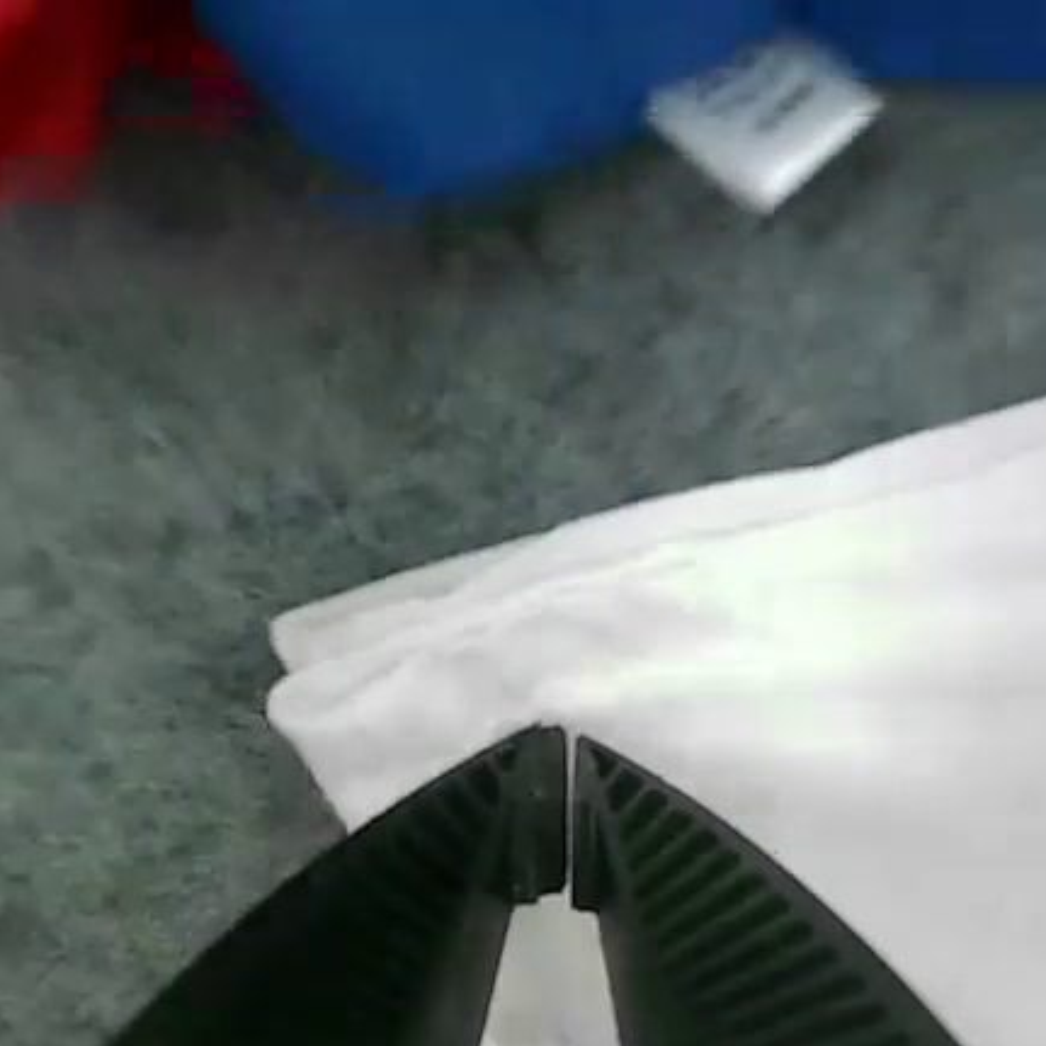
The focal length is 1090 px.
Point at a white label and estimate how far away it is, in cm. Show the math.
Pixel: (765, 124)
Edges: (695, 169), (826, 49)
Size in pixels = √((826 − 695)² + (169 − 49)²) = 178 px
Real size ≈ 1.7 cm
Distance from the camera = focal length × real size ÷ size in pixels = 1090 × 1.7 ÷ 178 = 10.4 cm
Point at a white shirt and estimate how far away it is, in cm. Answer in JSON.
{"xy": [1008, 731], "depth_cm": 14.2}
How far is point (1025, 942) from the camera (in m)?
0.152
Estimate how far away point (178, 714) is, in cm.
13.9
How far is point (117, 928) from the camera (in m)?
0.149
